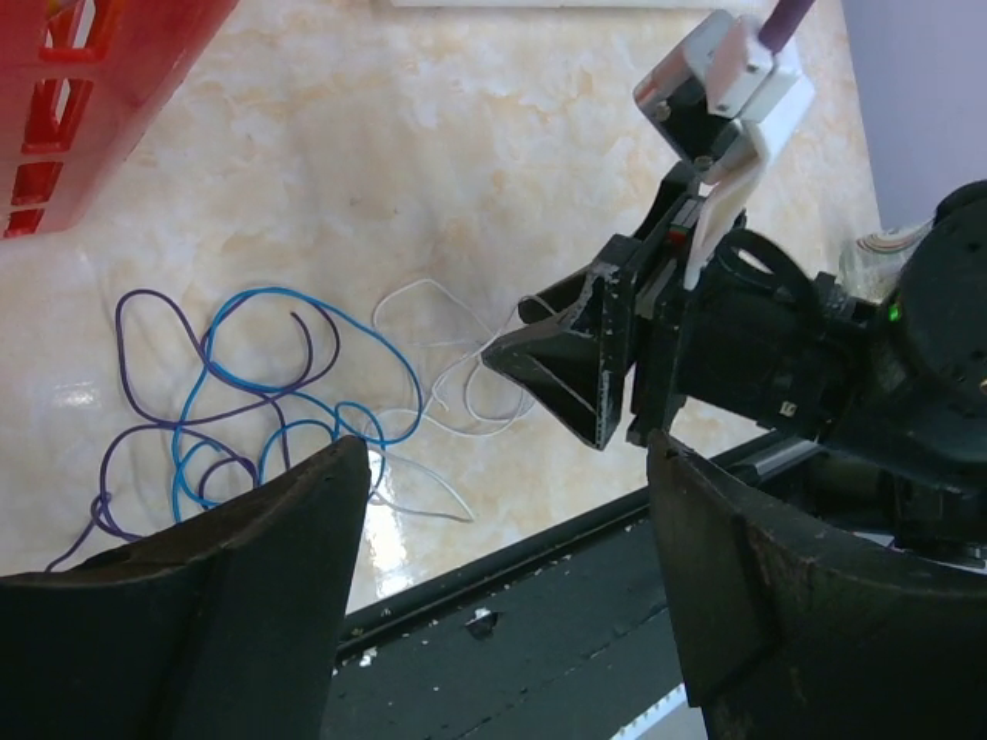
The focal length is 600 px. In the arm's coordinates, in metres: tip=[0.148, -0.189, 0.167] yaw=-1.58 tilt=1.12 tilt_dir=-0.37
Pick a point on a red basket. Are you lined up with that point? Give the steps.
Red basket: pixel (90, 68)
Spot straight below the gripper: (306, 449)
Error right in the image ≈ -0.091 m
Error up in the image ≈ 0.062 m
Image right, in the arm's axes = (cos(yaw), sin(yaw)) = (cos(-1.58), sin(-1.58)) = (-0.009, -1.000)
Image up, in the arm's axes = (-sin(yaw), cos(yaw)) = (1.000, -0.009)
Move = error right × image right + error up × image up = -0.091 × (-0.009, -1.000) + 0.062 × (1.000, -0.009) = (0.063, 0.090) m
Goal = tip + move = (0.148, -0.189) + (0.063, 0.090) = (0.211, -0.099) m
Distance to move = √(0.063² + 0.090²) = 0.110 m
Lined up (within 0.02 m)? 0.110 ≥ 0.02, so no
